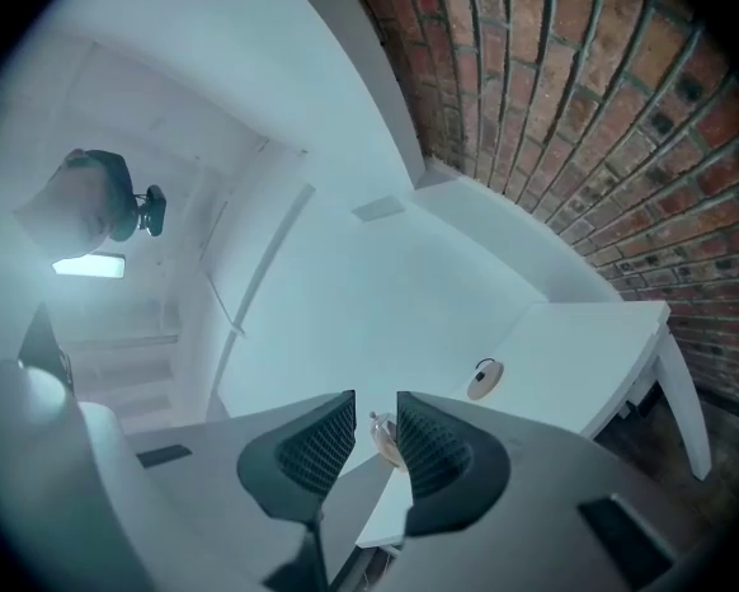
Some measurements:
Could you figure out which of pixel [217, 158] and pixel [220, 370] is farther away?
pixel [220, 370]

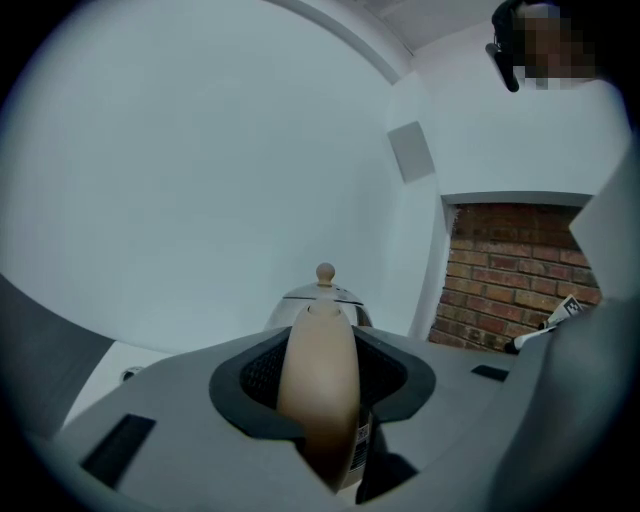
Could you figure out which of pixel [193, 232] and pixel [378, 147] is farther away?
pixel [378, 147]

